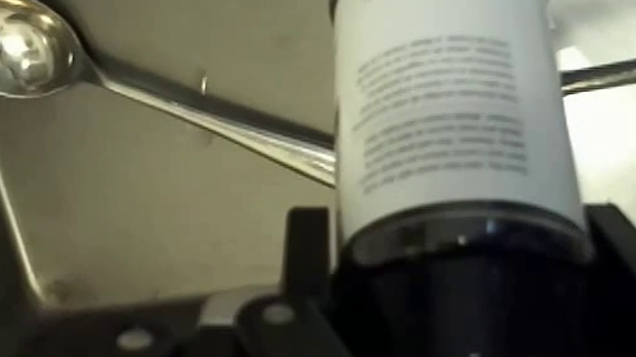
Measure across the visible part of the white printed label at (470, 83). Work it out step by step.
Physical span: about 3.8 cm
Edges: (337, 90), (559, 80)
Apparent span = sqrt((559 - 337)^2 + (90 - 80)^2) = 222 px
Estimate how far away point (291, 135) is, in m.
0.324
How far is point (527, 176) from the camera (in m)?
0.142
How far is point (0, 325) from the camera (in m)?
0.368
